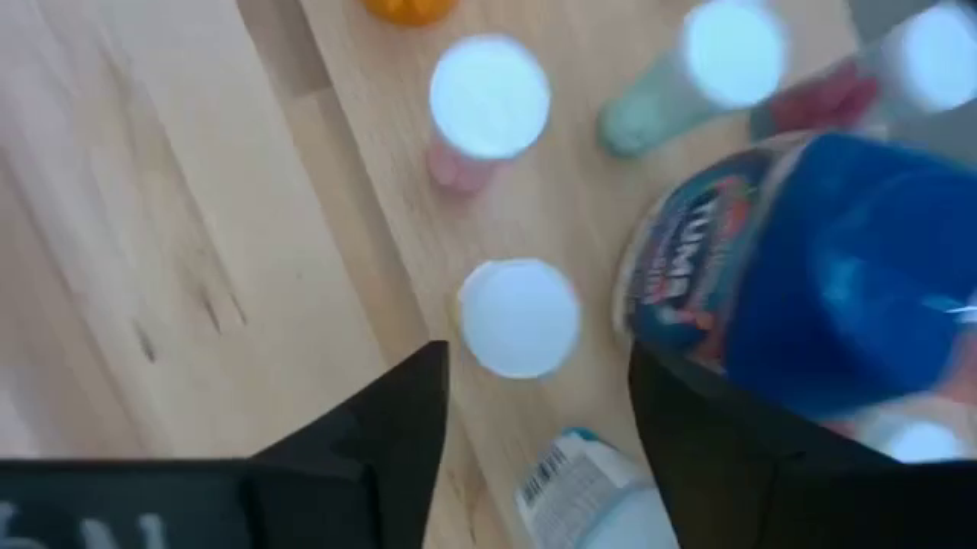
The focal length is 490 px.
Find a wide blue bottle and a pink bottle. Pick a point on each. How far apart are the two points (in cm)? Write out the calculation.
Wide blue bottle: pixel (809, 275), depth ≈ 9.7 cm
Pink bottle: pixel (486, 104), depth ≈ 10.6 cm
Gap in the image plane ≈ 7.4 cm
Depth gap = 10.6 − 9.7 = 0.9 cm
Distance = √(gap in the image plane² + depth gap²) = √(7.4² + 0.9²) = 7.5 cm
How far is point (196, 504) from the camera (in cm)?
3.5
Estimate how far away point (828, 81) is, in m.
0.158
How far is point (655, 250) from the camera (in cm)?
15.1
